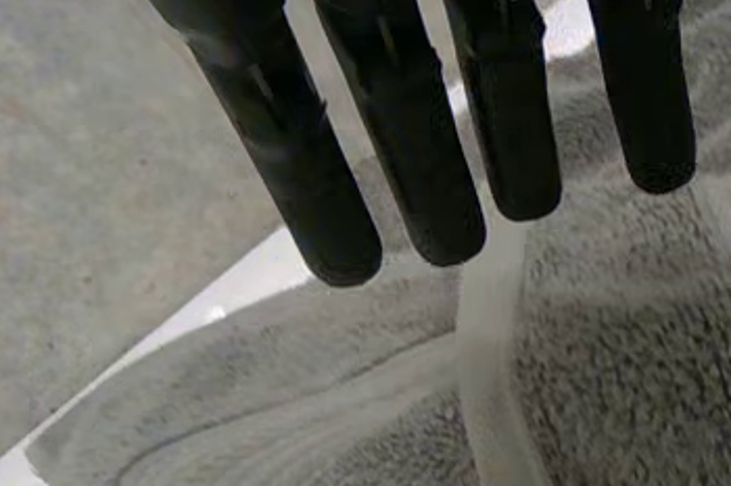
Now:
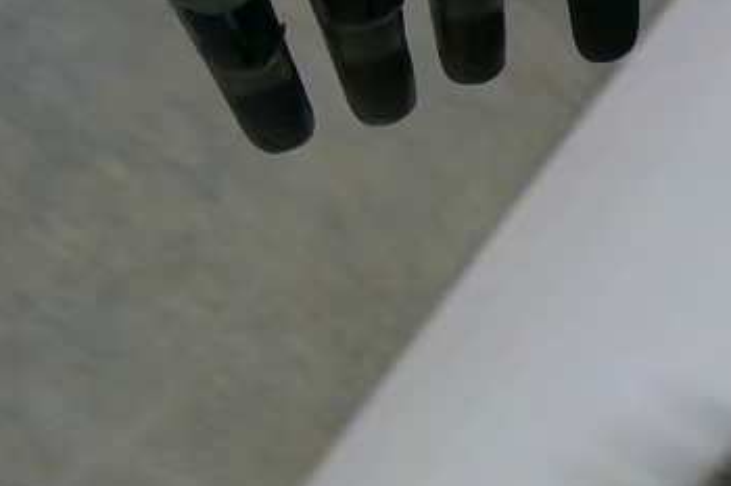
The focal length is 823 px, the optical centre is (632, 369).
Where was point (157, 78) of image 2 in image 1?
out of view
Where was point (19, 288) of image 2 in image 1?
out of view
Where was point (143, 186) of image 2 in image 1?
out of view
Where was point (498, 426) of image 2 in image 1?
out of view
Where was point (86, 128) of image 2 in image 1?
out of view
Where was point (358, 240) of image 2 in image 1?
out of view
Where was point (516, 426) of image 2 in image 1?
out of view
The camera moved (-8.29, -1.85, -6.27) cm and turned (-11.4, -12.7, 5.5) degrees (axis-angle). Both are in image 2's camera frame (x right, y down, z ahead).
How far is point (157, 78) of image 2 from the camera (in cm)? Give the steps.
In image 1: out of view, so can't triangulate
Depth by eye: about 53.2 cm
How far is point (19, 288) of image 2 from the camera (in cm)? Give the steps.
In image 1: out of view, so can't triangulate
Depth by eye: about 51.7 cm
